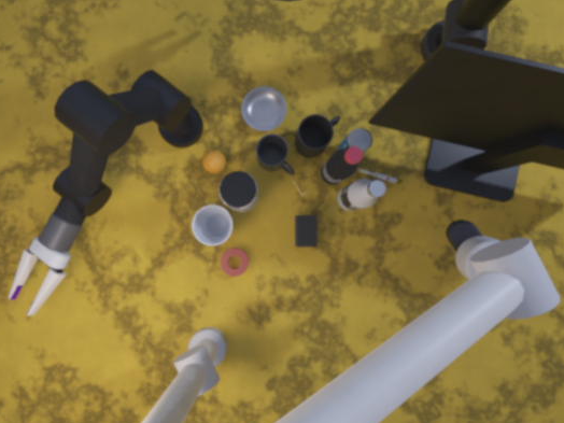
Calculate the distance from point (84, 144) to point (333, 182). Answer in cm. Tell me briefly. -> 52.9 cm
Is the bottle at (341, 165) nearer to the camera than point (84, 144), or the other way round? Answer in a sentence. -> Point (84, 144) is closest.
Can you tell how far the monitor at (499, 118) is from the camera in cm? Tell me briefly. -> Depth: 66.9 cm.
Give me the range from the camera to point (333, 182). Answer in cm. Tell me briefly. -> 89.1 cm, roughly.
